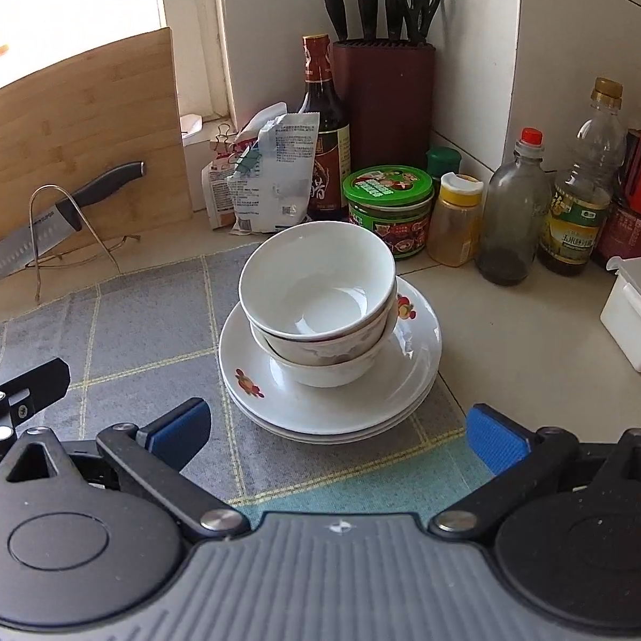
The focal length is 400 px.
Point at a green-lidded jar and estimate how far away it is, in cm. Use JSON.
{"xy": [387, 197], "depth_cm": 40.4}
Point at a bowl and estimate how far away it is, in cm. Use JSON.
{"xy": [319, 280], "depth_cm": 30.5}
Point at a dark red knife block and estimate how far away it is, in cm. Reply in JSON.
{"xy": [384, 82], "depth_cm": 41.6}
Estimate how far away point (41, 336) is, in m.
0.386
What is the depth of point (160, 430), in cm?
10.0
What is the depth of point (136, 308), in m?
0.417
